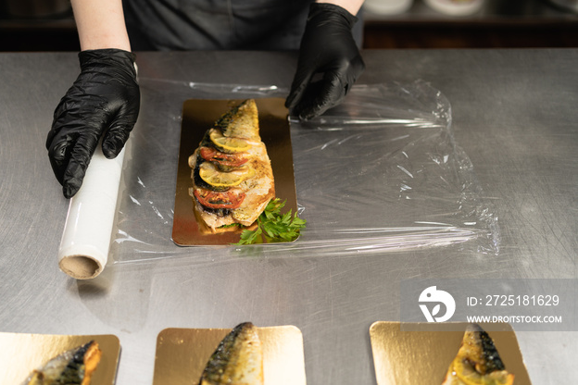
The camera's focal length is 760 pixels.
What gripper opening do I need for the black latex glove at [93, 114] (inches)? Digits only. 3.4
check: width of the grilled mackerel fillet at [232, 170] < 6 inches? Yes
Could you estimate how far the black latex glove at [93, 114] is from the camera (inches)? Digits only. 33.8
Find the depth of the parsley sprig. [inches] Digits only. 33.0
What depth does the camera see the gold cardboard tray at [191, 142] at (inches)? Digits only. 36.7
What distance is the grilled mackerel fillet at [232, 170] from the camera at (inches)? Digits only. 34.4
